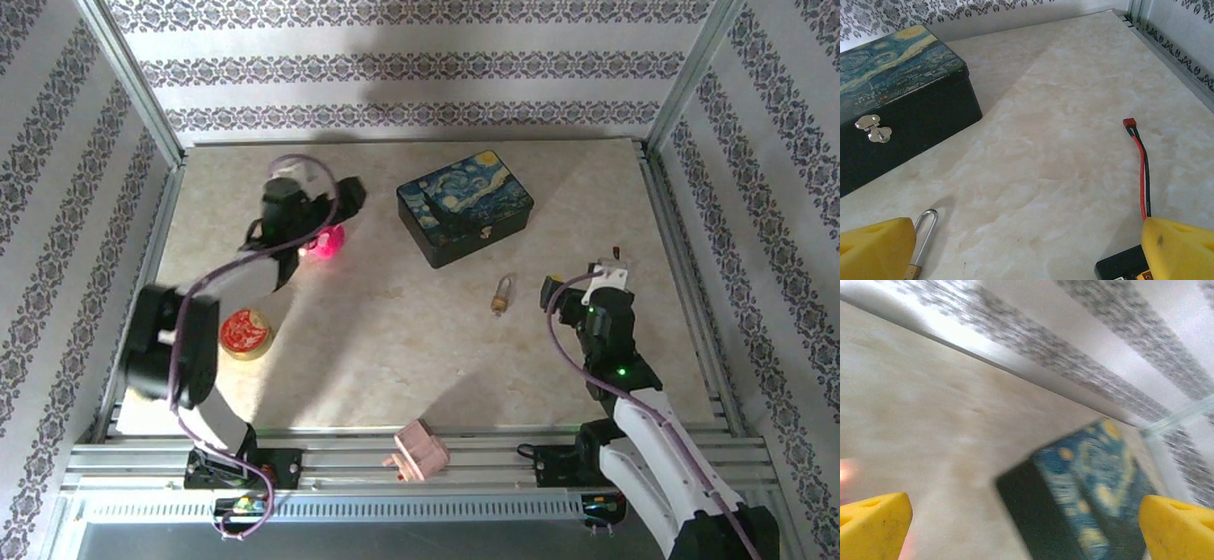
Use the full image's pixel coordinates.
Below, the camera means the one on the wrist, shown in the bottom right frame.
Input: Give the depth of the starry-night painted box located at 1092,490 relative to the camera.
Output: Depth: 27.9 cm.
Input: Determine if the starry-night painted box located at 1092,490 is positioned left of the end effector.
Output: No
